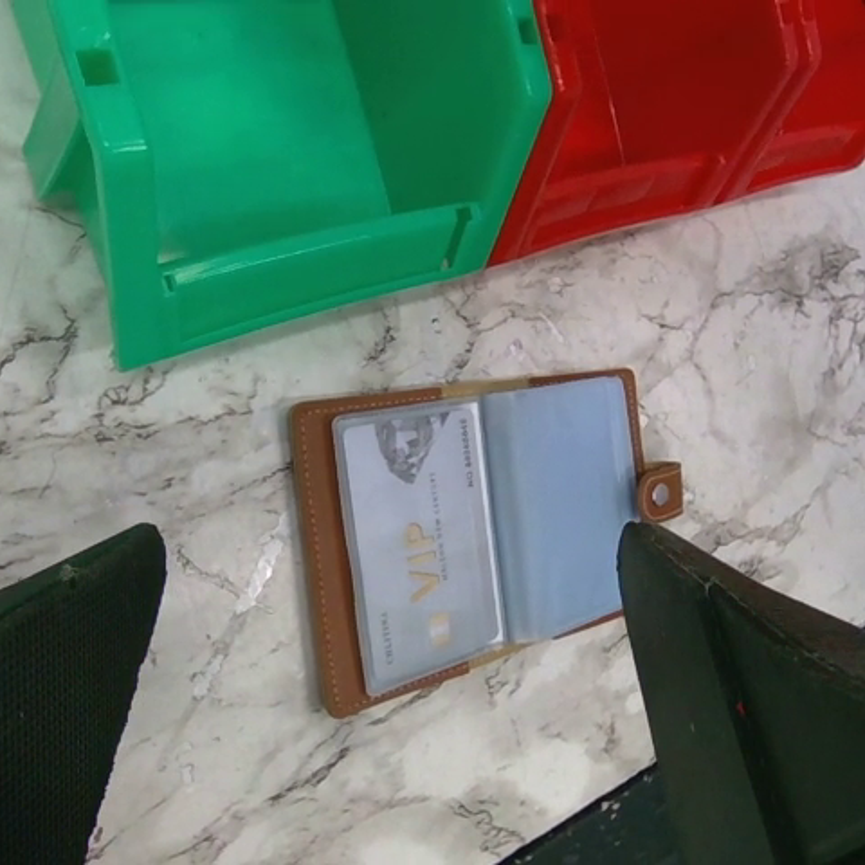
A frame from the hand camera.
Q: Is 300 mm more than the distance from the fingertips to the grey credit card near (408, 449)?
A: yes
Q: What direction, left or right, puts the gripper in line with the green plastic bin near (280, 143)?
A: left
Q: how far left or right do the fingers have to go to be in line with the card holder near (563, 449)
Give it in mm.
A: right: 59 mm
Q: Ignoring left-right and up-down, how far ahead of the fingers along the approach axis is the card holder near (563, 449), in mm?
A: 106 mm
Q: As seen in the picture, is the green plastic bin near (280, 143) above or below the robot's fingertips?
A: above
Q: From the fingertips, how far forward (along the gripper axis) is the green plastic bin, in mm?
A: 151 mm
